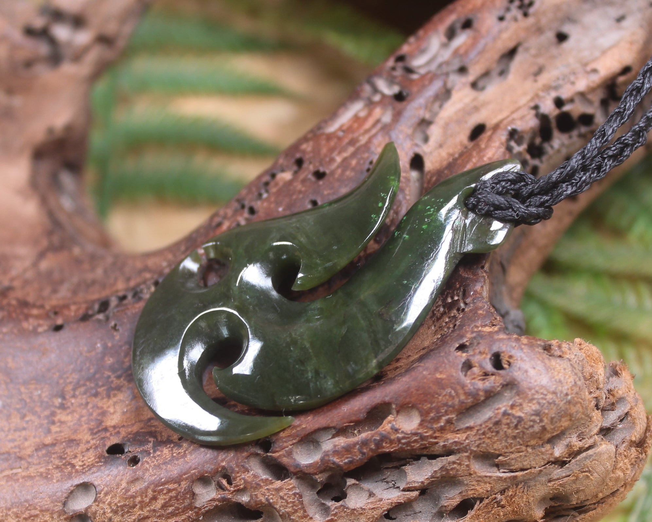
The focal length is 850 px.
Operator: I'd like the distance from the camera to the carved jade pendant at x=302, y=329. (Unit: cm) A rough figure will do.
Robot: 10
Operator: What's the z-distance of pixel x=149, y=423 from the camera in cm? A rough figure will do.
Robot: 10
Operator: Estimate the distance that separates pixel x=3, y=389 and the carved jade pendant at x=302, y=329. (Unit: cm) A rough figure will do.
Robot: 4
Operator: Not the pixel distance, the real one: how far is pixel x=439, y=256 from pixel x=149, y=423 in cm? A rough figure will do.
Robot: 4
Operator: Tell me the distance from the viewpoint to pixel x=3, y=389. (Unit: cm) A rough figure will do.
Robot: 11
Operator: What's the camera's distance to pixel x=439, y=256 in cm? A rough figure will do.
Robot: 10
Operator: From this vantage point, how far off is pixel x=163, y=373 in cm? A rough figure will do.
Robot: 10
